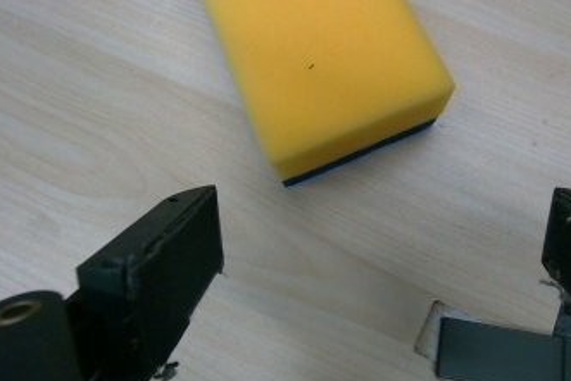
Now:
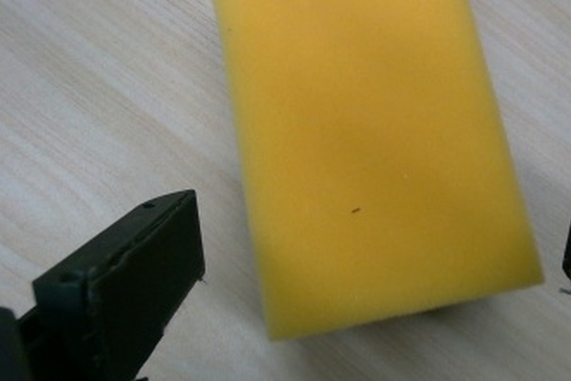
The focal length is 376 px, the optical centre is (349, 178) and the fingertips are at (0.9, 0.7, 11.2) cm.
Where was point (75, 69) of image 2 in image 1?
[86, 51]
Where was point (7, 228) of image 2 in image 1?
[55, 174]
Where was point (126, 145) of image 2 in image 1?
[136, 95]
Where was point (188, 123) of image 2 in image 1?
[181, 70]
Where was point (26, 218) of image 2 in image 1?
[68, 163]
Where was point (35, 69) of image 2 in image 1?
[56, 57]
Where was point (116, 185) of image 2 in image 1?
[134, 125]
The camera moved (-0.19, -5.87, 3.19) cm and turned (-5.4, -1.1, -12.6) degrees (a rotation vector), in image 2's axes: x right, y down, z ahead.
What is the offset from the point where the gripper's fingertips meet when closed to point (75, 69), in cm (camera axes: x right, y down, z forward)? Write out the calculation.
In image 1: (86, 51)
Lens distortion: small
Without the rotation = (86, 51) rotated by (5.4, 1.1, 12.6) degrees = (124, -44)
Parallax in y = -44 - 69 = -113 px
Pixels from centre = -44 - 178 = -222 px
Depth = (focal length · move down - pixels from centre · move ahead) / parallax = (376 · (-5.87) - (-222) · 3.19) / (-113) = (-2207.12 - (-708.18)) / (-113) = -1498.94 / (-113) = 13.3 cm
Right of the camera = (x - centre x) · depth / focal length = (75 - 349) · 13.3 / 376 = -9.7 cm
Down from the camera = (y - centre y) · depth / focal length = (69 - 178) · 13.3 / 376 = -3.9 cm
From the fingertips = (right, down, depth) - fingertips = (-9.7, -3.9, 13.3) - (0.9, 0.7, 11.2) = (-10.6, -4.6, 2.1) cm
Between the fingers? no
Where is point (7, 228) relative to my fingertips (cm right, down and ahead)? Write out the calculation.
In image 1: (55, 174)
Lens distortion: small
Without the rotation = (55, 174) rotated by (5.4, 1.1, 12.6) degrees = (74, 76)
Parallax in y = 76 - 228 = -152 px
Pixels from centre = 76 - 178 = -102 px
Depth = (focal length · move down - pixels from centre · move ahead) / parallax = (376 · (-5.87) - (-102) · 3.19) / (-152) = (-2207.12 - (-325.38)) / (-152) = -1881.74 / (-152) = 12.4 cm
Right of the camera = (x - centre x) · depth / focal length = (7 - 349) · 12.4 / 376 = -11.3 cm
Down from the camera = (y - centre y) · depth / focal length = (228 - 178) · 12.4 / 376 = 1.6 cm
From the fingertips = (right, down, depth) - fingertips = (-11.3, 1.6, 12.4) - (0.9, 0.7, 11.2) = (-12.2, 0.9, 1.2) cm
Between the fingers? no
